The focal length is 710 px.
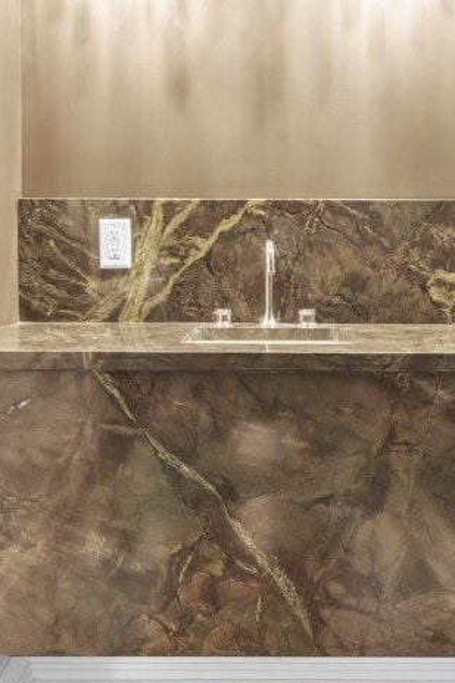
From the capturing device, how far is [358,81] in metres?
1.63

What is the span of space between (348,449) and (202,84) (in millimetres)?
990

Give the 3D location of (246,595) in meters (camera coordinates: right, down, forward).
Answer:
(0.03, 0.37, 1.09)

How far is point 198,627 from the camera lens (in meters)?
1.10

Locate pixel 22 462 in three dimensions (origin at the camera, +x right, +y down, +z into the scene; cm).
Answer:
(-30, 18, 110)

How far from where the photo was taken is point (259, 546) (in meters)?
1.09

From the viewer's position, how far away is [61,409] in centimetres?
109

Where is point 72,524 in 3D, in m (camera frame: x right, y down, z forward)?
(-0.23, 0.27, 1.10)

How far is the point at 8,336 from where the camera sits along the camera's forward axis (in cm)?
134

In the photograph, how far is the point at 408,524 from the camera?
107 cm

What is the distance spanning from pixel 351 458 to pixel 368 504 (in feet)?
0.24

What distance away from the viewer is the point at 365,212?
1629 millimetres

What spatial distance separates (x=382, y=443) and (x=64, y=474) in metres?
0.47

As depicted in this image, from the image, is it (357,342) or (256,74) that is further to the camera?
(256,74)

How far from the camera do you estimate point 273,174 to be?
5.47 ft

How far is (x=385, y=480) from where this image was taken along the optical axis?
42.1 inches

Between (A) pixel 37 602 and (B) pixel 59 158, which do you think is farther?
(B) pixel 59 158

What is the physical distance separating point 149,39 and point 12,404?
979 mm

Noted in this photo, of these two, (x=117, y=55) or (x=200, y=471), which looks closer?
(x=200, y=471)

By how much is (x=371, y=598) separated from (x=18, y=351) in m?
0.64

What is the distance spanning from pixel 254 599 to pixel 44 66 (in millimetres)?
1269
